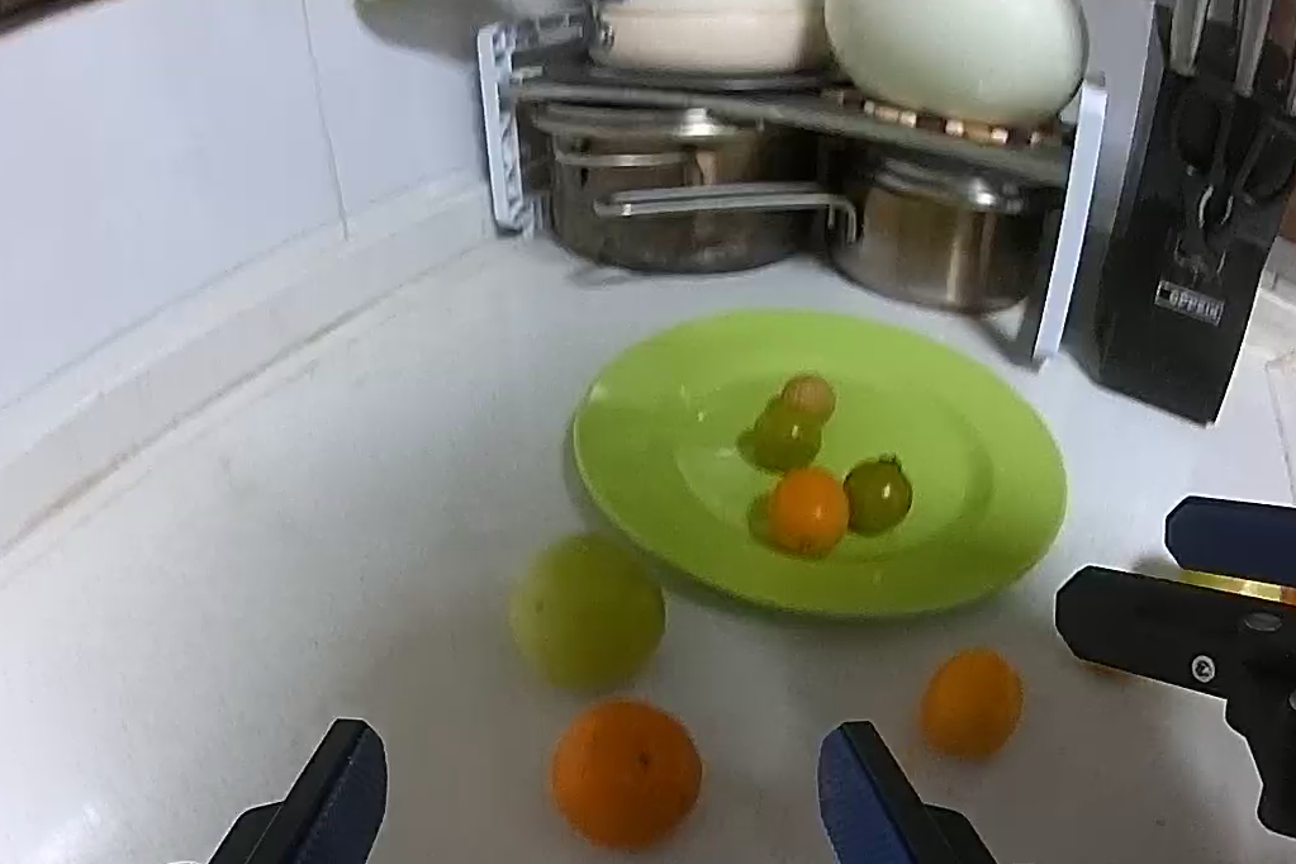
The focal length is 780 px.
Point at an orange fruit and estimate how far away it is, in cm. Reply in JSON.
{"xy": [627, 767], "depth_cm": 19.7}
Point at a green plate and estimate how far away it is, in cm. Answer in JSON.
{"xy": [663, 418], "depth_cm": 35.6}
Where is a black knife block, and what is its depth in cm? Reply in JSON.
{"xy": [1183, 264], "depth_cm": 31.8}
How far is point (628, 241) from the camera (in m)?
0.48
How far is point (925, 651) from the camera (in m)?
0.26
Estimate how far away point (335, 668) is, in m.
0.27
